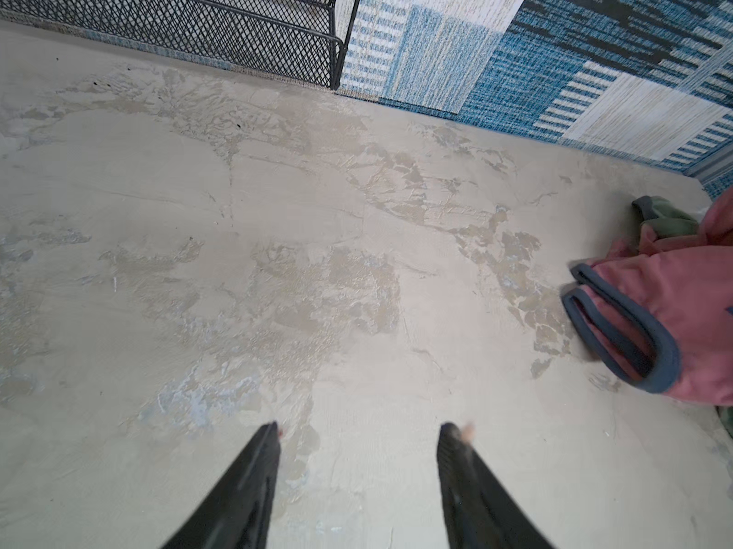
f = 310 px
**Which is further off, pixel 343,442 or pixel 90,57?**
pixel 90,57

**Compared with pixel 451,463, is pixel 168,99 farther from the camera?**
yes

**depth from camera for pixel 418,422
A rough figure will do.**
about 266 millimeters

**What's the depth to pixel 391,246? A rough figure will do.**
about 332 millimeters

**Any idea how far pixel 391,246 is from pixel 90,57? A rough figure will do.**
about 368 millimeters

**Tell me the distance from the viewpoint to pixel 360,425. A rough figure will do.**
about 251 millimeters

